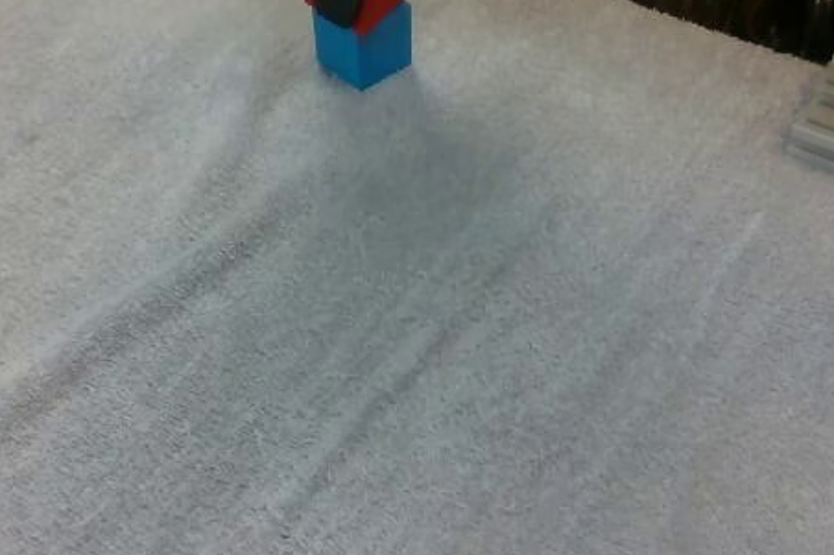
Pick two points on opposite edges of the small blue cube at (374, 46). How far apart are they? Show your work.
Actual size ≈ 5.5 cm
Edge pixels: (318, 52), (410, 43)
Apparent size = √((410 - 318)² + (52 - 43)²) = 92 px
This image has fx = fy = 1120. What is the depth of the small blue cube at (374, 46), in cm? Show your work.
Distance from the camera = focal length × actual size / apparent size = 1120 × 5.5 / 92 = 67.0 cm
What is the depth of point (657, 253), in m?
0.576
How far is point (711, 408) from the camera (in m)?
0.512
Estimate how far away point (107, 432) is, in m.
0.504
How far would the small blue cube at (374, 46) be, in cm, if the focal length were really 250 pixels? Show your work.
Distance from the camera = focal length × actual size / apparent size = 250 × 5.5 / 92 = 14.9 cm
